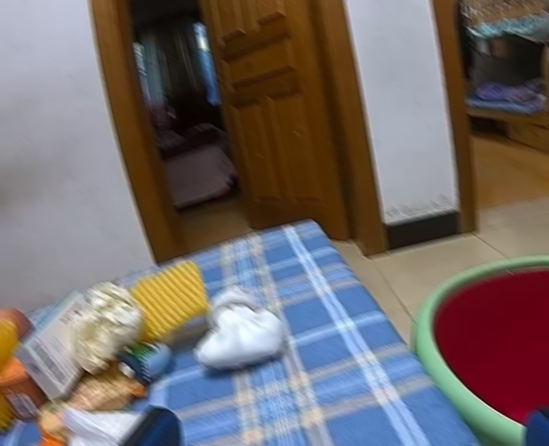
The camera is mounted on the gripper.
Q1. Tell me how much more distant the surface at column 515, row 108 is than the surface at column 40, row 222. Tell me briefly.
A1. About 1.73 m further away.

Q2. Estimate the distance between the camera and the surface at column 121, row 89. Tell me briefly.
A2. 1.54 m from the camera.

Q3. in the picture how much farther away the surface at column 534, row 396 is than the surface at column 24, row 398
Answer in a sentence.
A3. My estimate is 0.10 m.

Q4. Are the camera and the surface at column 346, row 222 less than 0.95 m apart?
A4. No.

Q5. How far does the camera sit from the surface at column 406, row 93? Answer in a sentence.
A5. I'd say 1.59 m.

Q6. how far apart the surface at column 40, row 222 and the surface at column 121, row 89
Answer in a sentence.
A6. The distance is about 0.68 m.

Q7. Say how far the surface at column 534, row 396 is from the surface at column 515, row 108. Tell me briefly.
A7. Around 3.83 m, point to point.

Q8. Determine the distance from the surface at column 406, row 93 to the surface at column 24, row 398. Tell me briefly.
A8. Around 1.64 m, point to point.

